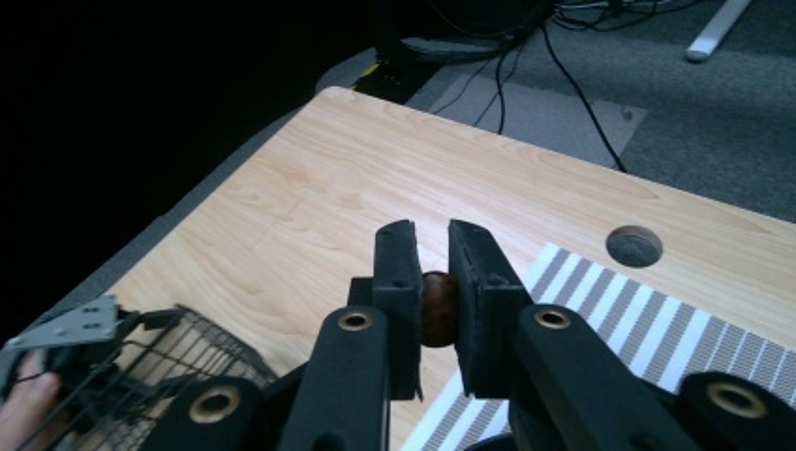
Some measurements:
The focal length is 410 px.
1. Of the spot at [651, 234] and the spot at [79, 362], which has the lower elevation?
spot at [651, 234]
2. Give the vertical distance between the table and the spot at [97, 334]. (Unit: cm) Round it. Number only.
12
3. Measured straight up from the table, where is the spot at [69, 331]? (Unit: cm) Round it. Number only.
13
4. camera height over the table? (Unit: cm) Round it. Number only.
39
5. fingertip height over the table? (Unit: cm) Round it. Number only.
29
